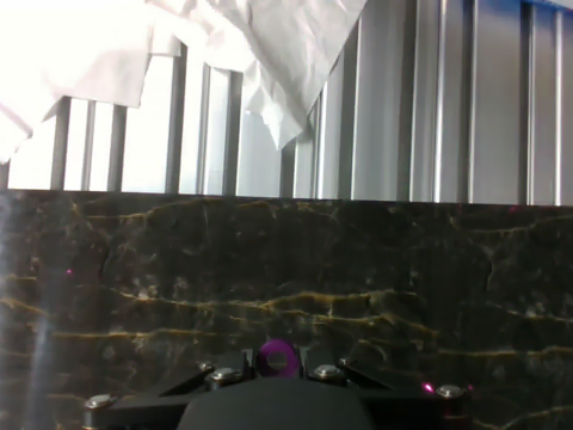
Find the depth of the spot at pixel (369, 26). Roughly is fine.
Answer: 375 mm
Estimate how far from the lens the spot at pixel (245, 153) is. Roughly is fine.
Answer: 372 mm
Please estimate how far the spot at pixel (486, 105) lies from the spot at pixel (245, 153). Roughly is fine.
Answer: 168 mm
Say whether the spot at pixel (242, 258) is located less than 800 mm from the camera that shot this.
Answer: Yes
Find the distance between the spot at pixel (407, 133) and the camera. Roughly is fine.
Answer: 369 mm
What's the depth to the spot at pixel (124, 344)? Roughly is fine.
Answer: 364 mm
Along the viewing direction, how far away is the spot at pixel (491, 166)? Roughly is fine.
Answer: 365 mm
